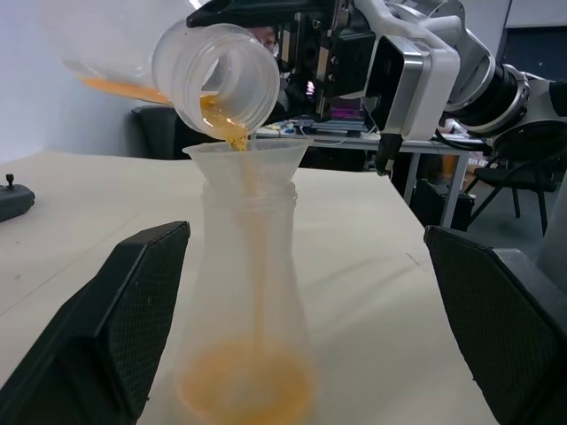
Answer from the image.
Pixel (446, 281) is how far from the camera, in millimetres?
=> Looks like 90 mm.
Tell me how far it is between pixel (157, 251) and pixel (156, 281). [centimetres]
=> It's about 0.6 cm.
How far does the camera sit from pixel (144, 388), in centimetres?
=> Somewhere near 6.9 cm.
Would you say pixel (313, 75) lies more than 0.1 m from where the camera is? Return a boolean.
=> true
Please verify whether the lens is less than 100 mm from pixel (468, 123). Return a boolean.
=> false
